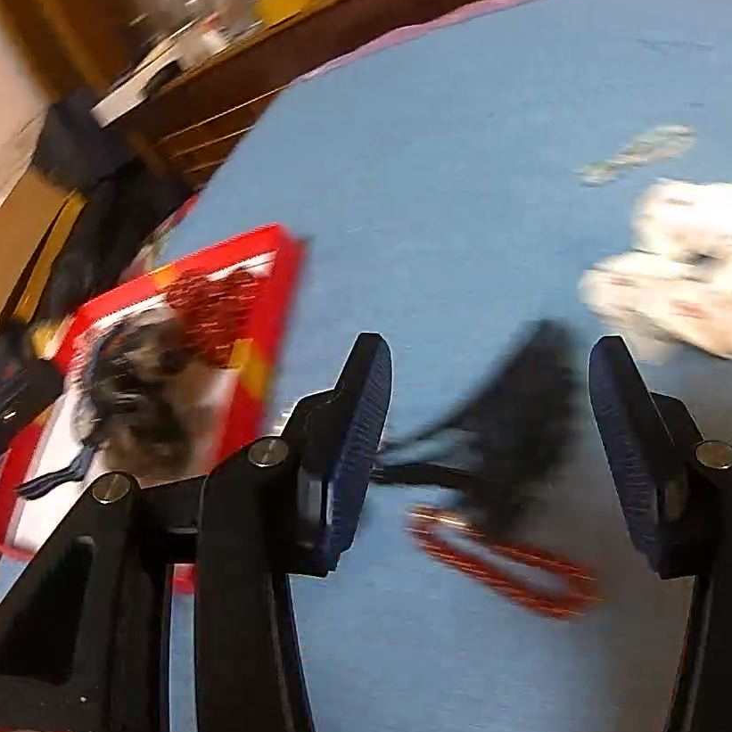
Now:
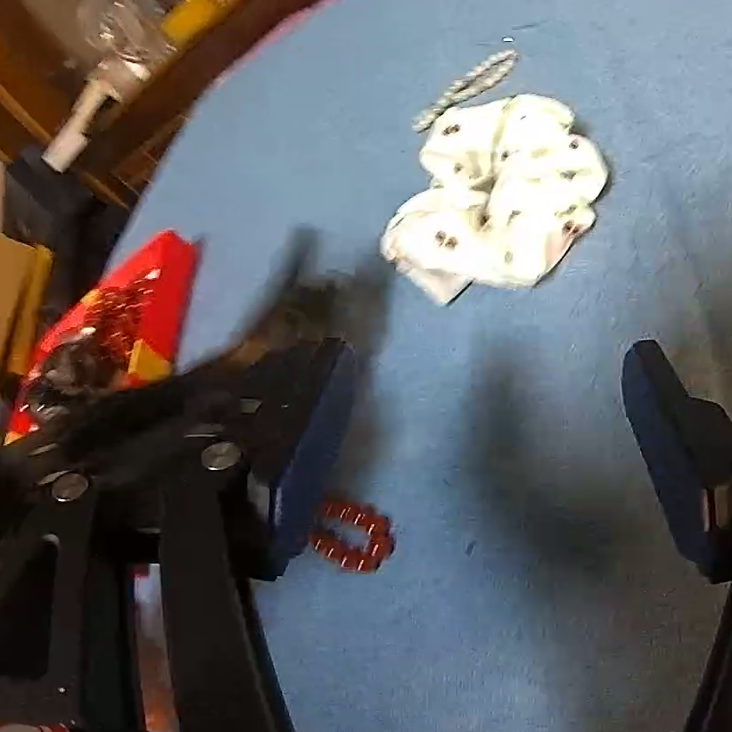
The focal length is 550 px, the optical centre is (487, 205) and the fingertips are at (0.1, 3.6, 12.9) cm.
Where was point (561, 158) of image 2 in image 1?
out of view
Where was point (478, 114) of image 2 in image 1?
[702, 193]
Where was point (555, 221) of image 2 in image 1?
out of view
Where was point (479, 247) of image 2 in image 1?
[702, 319]
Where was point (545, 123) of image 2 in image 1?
out of view
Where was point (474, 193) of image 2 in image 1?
[685, 265]
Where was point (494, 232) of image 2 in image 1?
[716, 307]
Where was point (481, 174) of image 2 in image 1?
[702, 250]
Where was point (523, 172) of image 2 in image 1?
out of view
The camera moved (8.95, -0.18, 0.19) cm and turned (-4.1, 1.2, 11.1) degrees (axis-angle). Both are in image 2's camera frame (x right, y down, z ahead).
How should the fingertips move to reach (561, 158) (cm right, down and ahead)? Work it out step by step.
Same point in image 1: out of view, so can't triangulate
Depth by eye ≈ 20.6 cm
Right of the camera = (x - centre x) * depth / focal length = (561 - 487) * 20.6 / 550 = 2.8 cm
Down from the camera = (y - centre y) * depth / focal length = (158 - 205) * 20.6 / 550 = -1.8 cm
From the fingertips = (right, down, depth) - fingertips = (2.8, -1.8, 20.6) - (0.1, 3.6, 12.9) = (2.7, -5.4, 7.7) cm
Would the fingertips close on that exact spot? no
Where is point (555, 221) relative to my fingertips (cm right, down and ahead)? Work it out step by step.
Same point in image 1: out of view, so can't triangulate
Depth by eye ≈ 19.8 cm
Right of the camera = (x - centre x) * depth / focal length = (555 - 487) * 19.8 / 550 = 2.4 cm
Down from the camera = (y - centre y) * depth / focal length = (221 - 205) * 19.8 / 550 = 0.6 cm
From the fingertips = (right, down, depth) - fingertips = (2.4, 0.6, 19.8) - (0.1, 3.6, 12.9) = (2.3, -3.0, 6.9) cm
Would the fingertips close on that exact spot? no
